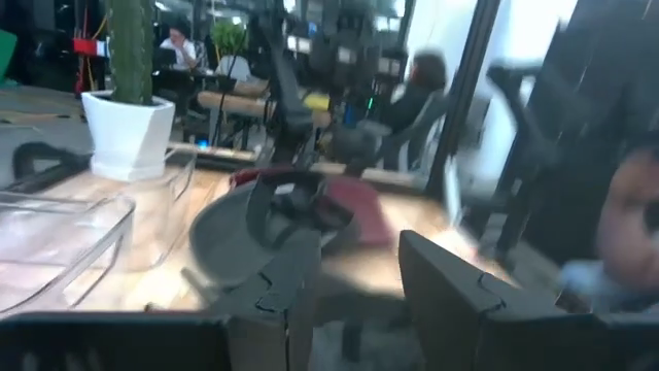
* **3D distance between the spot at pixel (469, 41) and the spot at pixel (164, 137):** 0.644 m
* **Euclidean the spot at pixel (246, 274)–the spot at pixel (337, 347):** 0.143 m
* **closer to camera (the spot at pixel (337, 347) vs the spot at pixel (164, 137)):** the spot at pixel (337, 347)
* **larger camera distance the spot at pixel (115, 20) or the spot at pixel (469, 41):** the spot at pixel (469, 41)
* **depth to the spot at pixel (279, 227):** 0.482 m
